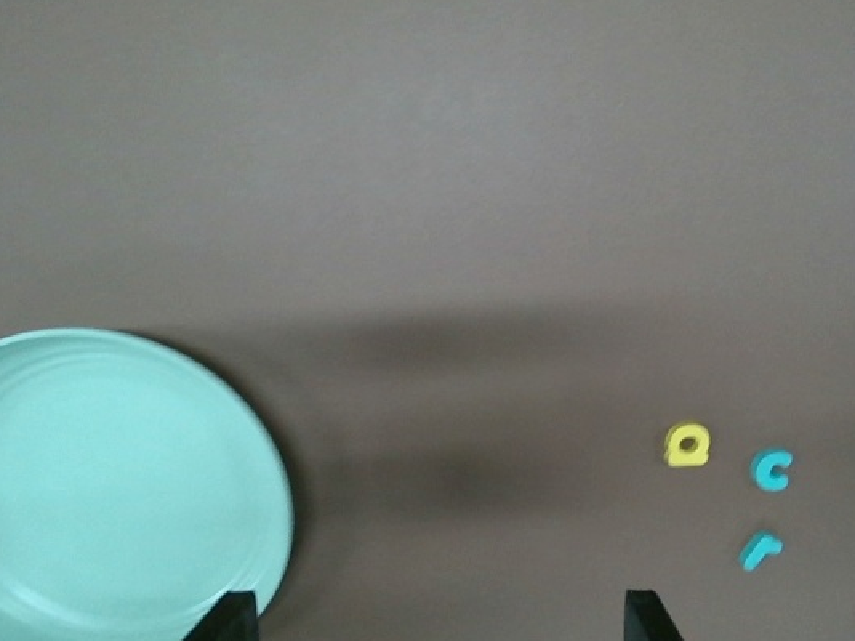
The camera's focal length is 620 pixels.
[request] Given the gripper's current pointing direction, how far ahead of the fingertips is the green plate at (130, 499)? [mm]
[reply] around 177 millimeters
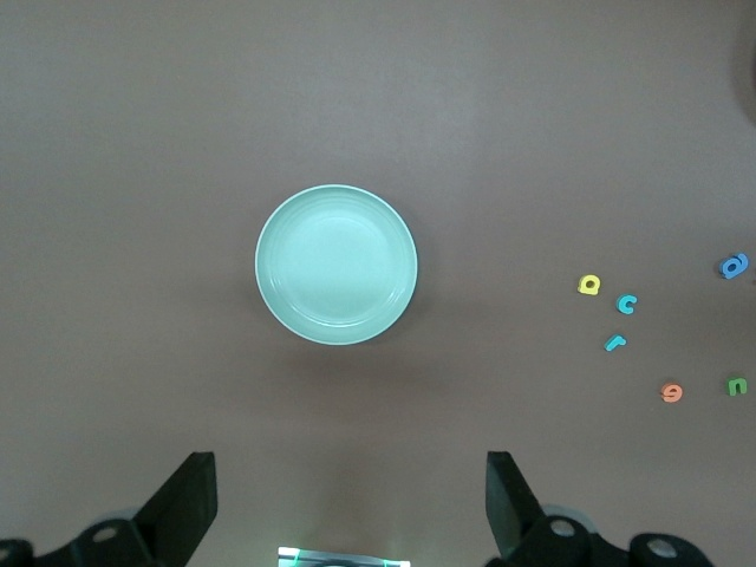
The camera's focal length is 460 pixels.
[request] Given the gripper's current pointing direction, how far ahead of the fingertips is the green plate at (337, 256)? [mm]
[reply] around 421 millimeters
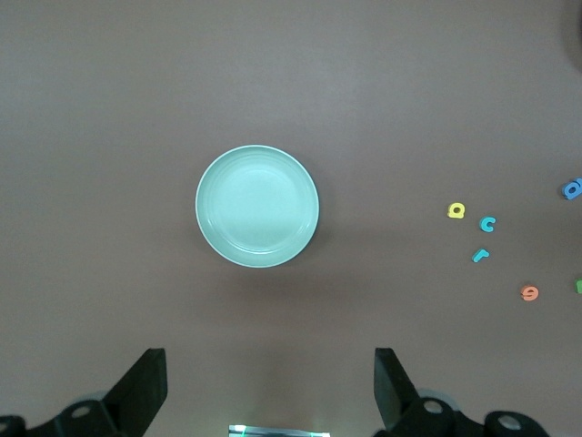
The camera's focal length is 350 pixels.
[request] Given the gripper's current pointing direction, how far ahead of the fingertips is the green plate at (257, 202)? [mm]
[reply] around 425 millimeters
